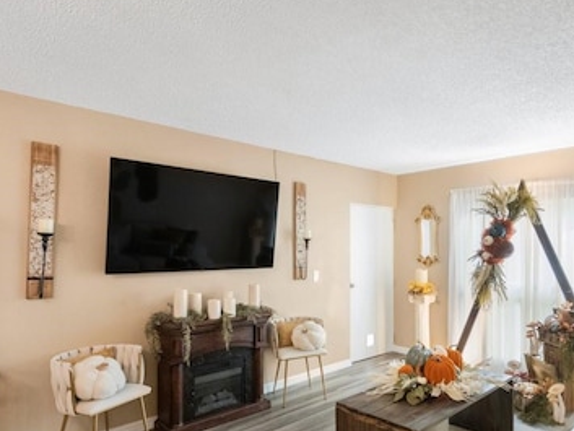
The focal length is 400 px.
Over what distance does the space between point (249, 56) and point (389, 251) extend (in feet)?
12.4

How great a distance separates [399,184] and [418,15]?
3.83 m

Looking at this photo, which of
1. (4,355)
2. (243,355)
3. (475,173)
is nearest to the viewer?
(4,355)

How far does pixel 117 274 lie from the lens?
338 centimetres

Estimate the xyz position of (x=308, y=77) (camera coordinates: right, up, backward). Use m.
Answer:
(0.16, 0.83, -2.52)

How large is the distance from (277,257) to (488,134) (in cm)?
241

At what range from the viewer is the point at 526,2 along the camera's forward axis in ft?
5.38

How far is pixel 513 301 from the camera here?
4.00 metres

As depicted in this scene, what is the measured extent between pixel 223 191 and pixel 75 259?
1.26m

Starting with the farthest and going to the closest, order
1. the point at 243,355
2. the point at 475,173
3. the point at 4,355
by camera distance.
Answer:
1. the point at 475,173
2. the point at 243,355
3. the point at 4,355

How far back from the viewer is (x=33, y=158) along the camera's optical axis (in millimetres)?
3110

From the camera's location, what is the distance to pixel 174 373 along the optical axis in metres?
3.16

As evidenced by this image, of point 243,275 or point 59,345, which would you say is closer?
point 59,345

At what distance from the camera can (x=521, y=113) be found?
2878 mm

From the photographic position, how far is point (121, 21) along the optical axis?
208 cm

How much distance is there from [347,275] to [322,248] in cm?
52

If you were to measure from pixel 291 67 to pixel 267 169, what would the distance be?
1917 mm

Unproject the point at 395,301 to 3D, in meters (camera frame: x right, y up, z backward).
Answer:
(1.55, -1.22, -5.33)

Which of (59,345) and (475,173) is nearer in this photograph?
(59,345)

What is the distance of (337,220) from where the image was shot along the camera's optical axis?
482 centimetres

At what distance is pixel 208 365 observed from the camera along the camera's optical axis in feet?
11.2

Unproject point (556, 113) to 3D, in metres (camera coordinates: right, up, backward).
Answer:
(2.08, 0.78, -2.84)

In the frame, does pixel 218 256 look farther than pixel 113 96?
Yes
